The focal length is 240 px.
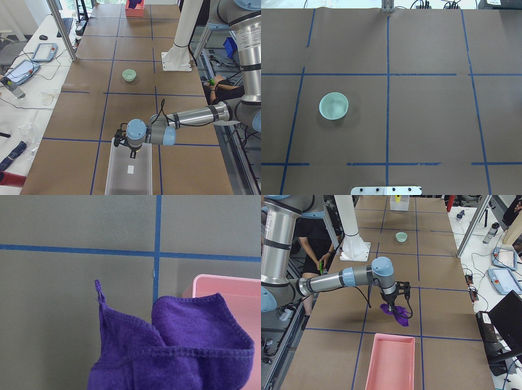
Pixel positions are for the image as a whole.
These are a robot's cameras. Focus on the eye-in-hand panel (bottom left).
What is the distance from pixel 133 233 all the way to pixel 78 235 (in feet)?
0.353

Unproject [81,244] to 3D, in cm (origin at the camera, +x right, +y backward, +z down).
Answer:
(-9.3, -45.8, -9.4)

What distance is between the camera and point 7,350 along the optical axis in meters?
0.426

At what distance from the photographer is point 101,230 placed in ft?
1.516

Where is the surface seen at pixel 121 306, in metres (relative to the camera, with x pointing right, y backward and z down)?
(-0.017, -0.445, 0.027)

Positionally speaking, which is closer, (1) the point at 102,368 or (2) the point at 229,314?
(1) the point at 102,368

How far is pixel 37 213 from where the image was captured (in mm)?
462

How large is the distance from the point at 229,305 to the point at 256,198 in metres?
0.228

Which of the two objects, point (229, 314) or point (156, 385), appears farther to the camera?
point (229, 314)

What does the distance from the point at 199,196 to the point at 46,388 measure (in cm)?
46.8

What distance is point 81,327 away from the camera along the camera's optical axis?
43.7 cm

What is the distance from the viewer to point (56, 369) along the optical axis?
424 mm

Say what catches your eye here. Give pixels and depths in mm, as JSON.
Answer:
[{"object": "purple cloth", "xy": [170, 365], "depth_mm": 159}]

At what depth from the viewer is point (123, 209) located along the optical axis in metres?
0.469

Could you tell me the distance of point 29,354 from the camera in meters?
0.426

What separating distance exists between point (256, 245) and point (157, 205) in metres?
0.211

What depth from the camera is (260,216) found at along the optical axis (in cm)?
47.7

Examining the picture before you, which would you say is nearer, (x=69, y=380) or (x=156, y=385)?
(x=156, y=385)
